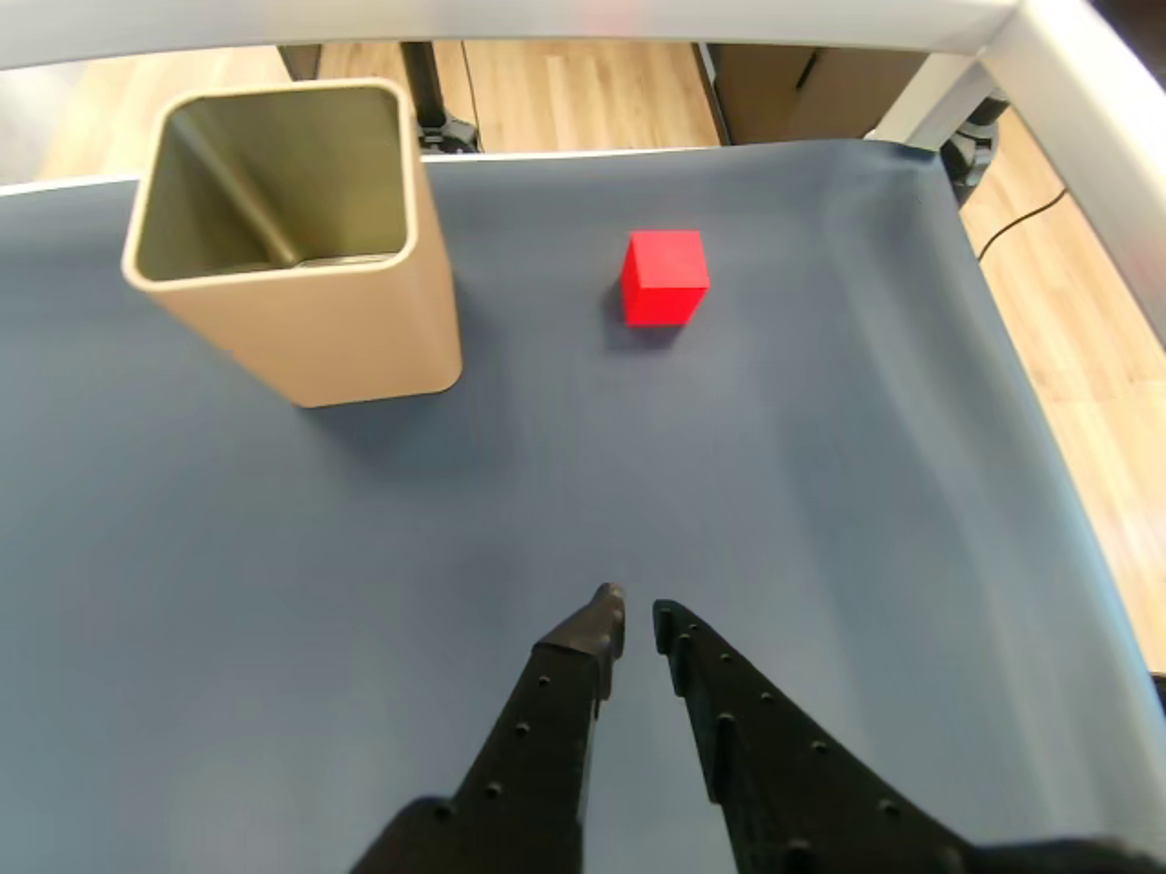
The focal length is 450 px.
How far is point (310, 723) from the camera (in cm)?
20.0
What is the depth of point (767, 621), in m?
0.226
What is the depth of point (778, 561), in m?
0.234
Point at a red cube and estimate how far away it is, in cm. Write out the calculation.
Location: (665, 274)
Opposite edges: (665, 232), (665, 325)
Size in the image = 325 - 232 = 93 px
Real size ≈ 5.0 cm
Distance from the camera = focal length × real size / size in the image = 450 × 5.0 / 93 = 24.2 cm
